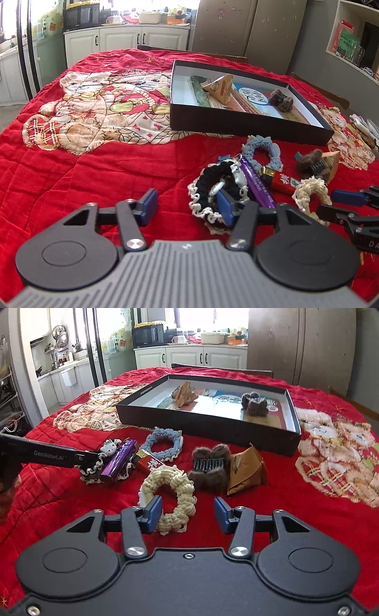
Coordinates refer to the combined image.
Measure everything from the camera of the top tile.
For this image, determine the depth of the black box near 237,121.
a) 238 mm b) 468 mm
a
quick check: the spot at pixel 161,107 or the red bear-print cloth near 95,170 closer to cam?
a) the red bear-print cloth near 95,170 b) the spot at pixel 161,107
a
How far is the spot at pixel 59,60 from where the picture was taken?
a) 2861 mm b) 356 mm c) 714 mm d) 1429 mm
d
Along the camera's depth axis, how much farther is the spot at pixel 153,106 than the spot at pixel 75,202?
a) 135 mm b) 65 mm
a
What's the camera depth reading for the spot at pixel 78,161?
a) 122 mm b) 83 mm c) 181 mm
c
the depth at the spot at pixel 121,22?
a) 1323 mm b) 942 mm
a
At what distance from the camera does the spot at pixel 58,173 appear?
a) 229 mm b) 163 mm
b
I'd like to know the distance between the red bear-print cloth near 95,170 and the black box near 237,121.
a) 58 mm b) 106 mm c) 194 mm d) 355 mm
c
